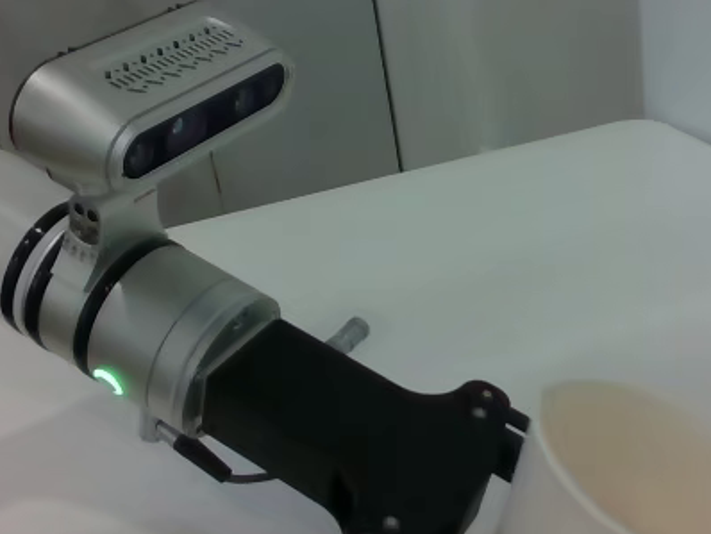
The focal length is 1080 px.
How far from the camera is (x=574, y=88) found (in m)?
1.14

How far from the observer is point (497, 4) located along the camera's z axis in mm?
1251

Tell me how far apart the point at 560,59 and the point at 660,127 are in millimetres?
350

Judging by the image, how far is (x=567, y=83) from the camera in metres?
1.15

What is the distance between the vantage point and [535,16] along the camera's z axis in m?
1.17

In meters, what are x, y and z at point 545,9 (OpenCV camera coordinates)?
(0.204, -0.276, 1.147)

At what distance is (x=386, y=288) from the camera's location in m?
0.64

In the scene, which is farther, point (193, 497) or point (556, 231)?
point (556, 231)

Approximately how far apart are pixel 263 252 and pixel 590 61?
1.730ft

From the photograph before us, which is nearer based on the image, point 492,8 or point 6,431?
point 6,431

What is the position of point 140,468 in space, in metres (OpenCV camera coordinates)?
(-0.098, 0.092, 0.506)

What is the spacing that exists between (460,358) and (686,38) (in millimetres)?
371

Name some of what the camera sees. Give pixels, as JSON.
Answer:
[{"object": "cup", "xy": [656, 524]}]

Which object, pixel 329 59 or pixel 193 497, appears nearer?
pixel 193 497

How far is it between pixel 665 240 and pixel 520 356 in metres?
0.16

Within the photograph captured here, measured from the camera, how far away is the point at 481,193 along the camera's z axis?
74.9 cm

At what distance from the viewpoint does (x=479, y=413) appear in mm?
356

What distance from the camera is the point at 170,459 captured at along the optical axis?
0.51m
